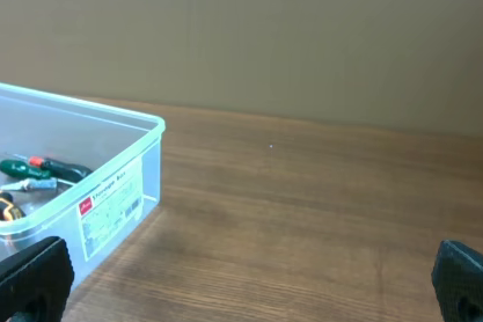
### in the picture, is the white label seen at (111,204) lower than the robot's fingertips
no

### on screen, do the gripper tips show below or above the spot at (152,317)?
above

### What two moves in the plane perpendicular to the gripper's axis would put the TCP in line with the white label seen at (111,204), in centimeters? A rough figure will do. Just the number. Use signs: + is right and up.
[-12, -12]

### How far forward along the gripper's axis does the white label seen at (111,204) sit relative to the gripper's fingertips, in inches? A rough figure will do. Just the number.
7

